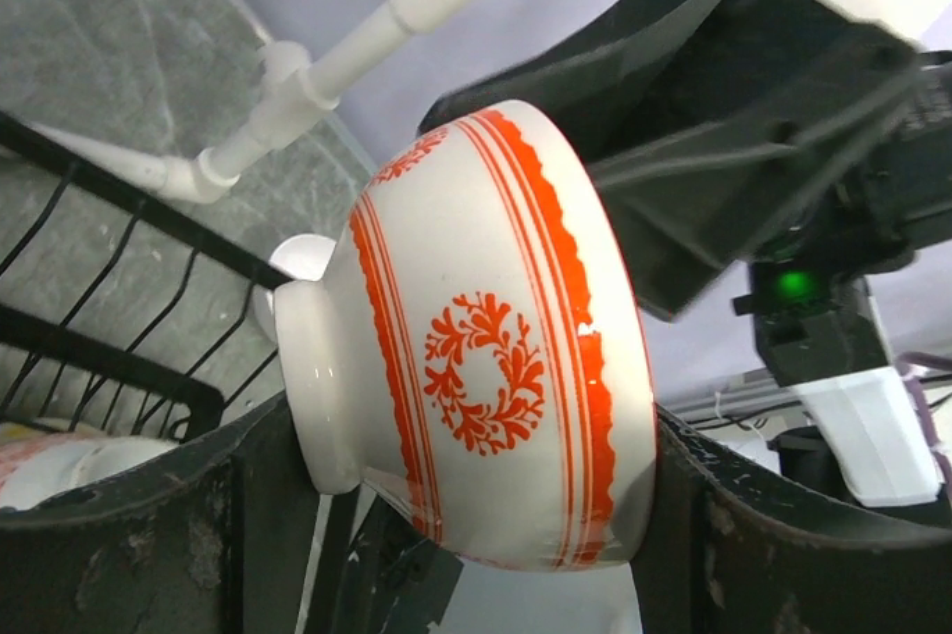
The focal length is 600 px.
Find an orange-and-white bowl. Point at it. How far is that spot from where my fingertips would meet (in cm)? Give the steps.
Where the fingertips would meet: pixel (475, 391), depth ~ 14.9 cm
Orange-and-white bowl: pixel (466, 366), depth ~ 10.2 cm
Forward = object depth - fingertip depth = 10.2 - 14.9 = -4.7 cm
Right of the fingertips ~ 0.0 cm
Down from the fingertips ~ -1.0 cm
Distance = sqrt(forward**2 + right**2 + down**2) = sqrt((-4.7)**2 + 0.0**2 + (-1.0)**2) = 4.8 cm
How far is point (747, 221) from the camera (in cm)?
17.9
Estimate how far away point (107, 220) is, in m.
0.45
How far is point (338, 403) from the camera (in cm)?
11.6
